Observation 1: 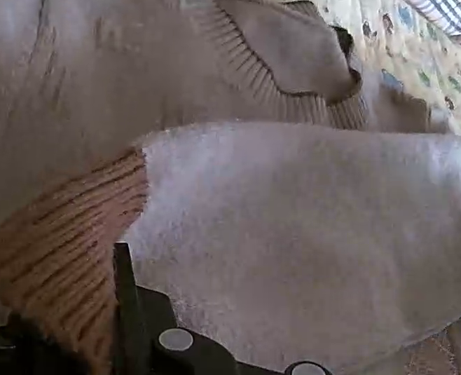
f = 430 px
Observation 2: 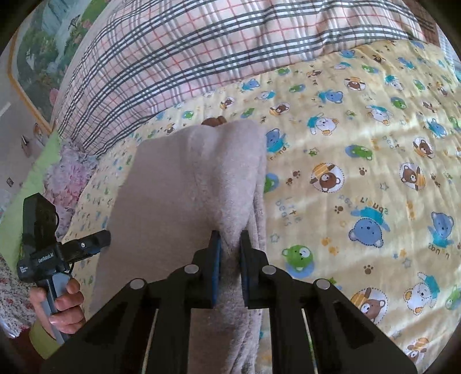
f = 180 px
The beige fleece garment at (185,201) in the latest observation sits 16.2 centimeters from the camera.
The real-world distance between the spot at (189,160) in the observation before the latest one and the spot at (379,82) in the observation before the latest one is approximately 25.5 centimeters.
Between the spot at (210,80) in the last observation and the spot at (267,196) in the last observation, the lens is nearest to the spot at (267,196) in the last observation.
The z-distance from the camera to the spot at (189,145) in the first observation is 17.7 centimeters.
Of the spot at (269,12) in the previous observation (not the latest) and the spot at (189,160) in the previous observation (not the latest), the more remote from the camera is the spot at (269,12) in the previous observation (not the latest).
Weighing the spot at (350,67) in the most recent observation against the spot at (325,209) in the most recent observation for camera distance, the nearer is the spot at (325,209) in the most recent observation.
